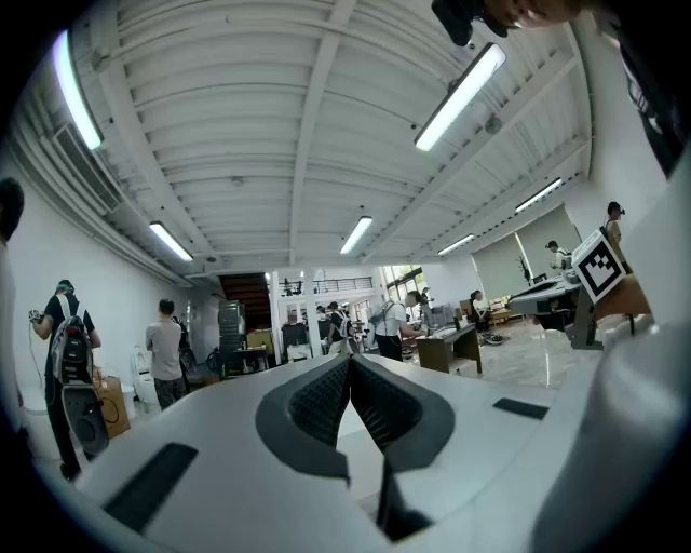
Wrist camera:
[request] Measure how much further back point (x=221, y=280) is relative to point (x=286, y=175). Give it in meters.
[reply] 1.90 metres
[request] What's the length of the vector from point (x=407, y=359) to point (x=286, y=175) (meters)?
[reply] 4.16 metres
[request] Compared with point (x=202, y=273), is point (x=281, y=156) farther from the camera? Reply YES or NO.
[reply] NO
[request] How far is point (x=407, y=359) from me, looking through this camera (meters)?
[reply] 3.46 metres
[request] Give me the depth of point (x=314, y=175). Give it in meters.
[reply] 1.75 metres
[request] Compute the depth of point (x=335, y=328) in camera coordinates. Give it in meters.
[reply] 3.14 metres
